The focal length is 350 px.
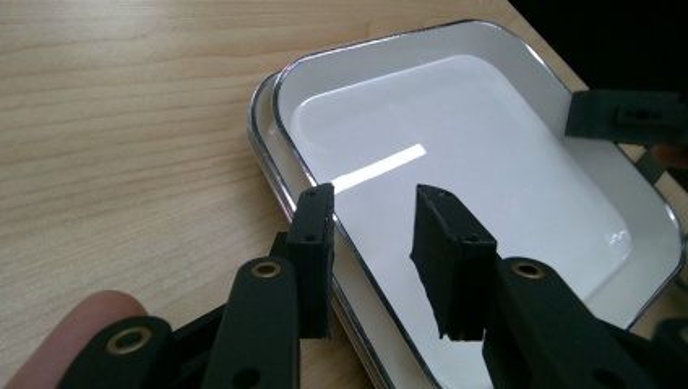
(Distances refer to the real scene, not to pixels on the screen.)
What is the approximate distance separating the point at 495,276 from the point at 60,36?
18.1 centimetres

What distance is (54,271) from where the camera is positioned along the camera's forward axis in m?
0.104

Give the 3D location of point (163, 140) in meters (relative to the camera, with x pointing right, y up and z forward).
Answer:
(-0.071, 0.021, 0.137)

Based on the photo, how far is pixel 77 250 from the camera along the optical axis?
10.9 centimetres

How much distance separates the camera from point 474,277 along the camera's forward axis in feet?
0.227

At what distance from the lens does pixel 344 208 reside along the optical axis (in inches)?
5.76

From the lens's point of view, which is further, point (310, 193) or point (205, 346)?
point (310, 193)

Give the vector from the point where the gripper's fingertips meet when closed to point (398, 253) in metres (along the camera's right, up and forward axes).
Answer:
(0.012, -0.017, 0.030)

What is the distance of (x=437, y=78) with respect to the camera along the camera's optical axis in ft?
0.647

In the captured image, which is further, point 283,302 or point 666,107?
point 666,107

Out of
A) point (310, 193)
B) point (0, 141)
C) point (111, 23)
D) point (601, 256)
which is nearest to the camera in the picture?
point (310, 193)

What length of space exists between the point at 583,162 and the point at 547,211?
0.039 meters

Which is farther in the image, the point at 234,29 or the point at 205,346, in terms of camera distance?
the point at 234,29

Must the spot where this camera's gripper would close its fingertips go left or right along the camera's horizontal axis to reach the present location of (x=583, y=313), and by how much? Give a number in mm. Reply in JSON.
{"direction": "right", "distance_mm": 28}

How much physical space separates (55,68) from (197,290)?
4.08 inches

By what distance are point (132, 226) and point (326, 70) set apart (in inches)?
4.03

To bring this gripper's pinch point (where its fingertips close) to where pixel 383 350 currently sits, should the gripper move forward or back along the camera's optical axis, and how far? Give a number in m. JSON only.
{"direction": "back", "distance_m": 0.020}

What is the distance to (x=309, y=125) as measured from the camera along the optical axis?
163mm

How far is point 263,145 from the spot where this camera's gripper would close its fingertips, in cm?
4.2

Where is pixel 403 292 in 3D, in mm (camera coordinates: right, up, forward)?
(22, -37, 133)

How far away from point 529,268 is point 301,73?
0.387 feet

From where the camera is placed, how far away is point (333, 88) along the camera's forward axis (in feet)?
0.569

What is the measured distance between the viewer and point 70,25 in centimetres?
14.6

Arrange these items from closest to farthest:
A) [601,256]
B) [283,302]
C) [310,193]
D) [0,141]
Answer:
1. [283,302]
2. [310,193]
3. [0,141]
4. [601,256]

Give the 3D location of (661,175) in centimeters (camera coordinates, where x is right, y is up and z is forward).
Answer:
(25.3, 1.5, 27.9)

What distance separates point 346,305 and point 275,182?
4.4 centimetres

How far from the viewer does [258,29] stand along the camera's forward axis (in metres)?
0.188
